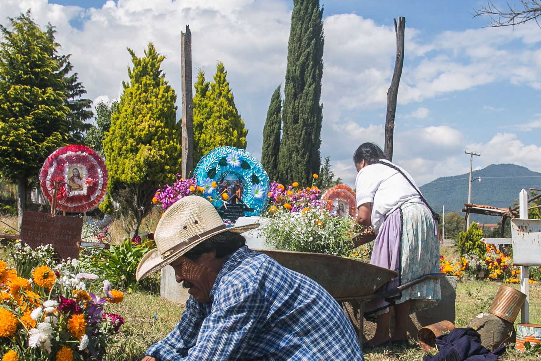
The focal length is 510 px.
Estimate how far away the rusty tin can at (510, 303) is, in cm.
396.9
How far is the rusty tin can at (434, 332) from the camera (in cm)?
416.0
